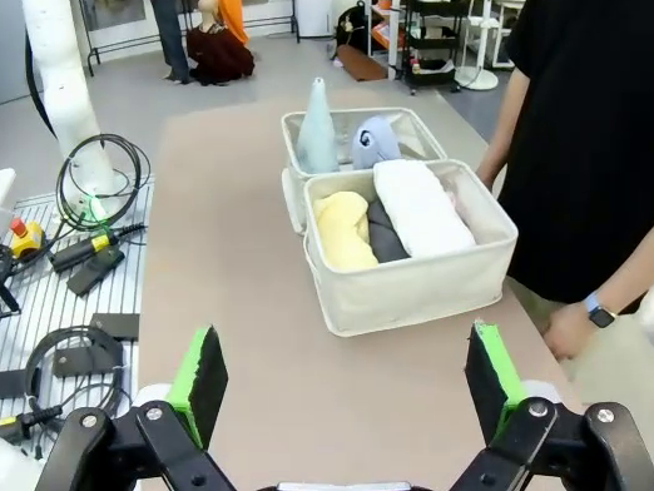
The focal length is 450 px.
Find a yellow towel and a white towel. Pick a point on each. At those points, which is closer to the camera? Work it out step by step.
Yellow towel: at (342, 223), depth ≈ 70.8 cm
White towel: at (429, 226), depth ≈ 63.6 cm
Compare the depths: 63.6 < 70.8
Closer to the camera: white towel
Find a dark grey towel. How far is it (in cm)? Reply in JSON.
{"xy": [384, 241], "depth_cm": 70.0}
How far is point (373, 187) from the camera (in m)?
0.77
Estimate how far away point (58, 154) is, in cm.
271.5
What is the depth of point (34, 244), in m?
0.92
